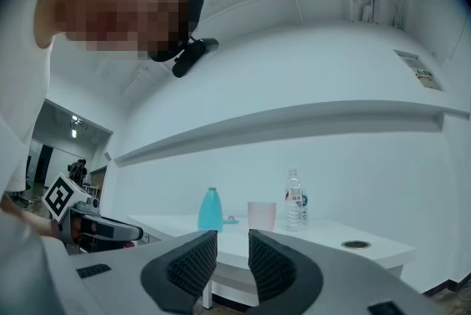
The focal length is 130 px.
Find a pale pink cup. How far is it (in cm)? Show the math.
Pixel: (262, 212)
Opposite edges: (248, 216), (275, 216)
Apparent size = 275 - 248 = 27 px
True size ≈ 6.9 cm
Depth = focal length · true size / apparent size = 130 · 6.9 / 27 = 33.2 cm
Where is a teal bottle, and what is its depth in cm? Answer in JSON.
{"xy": [210, 218], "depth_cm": 37.2}
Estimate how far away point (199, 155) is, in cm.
120.6
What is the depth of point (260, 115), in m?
0.883
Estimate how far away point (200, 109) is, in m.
1.163
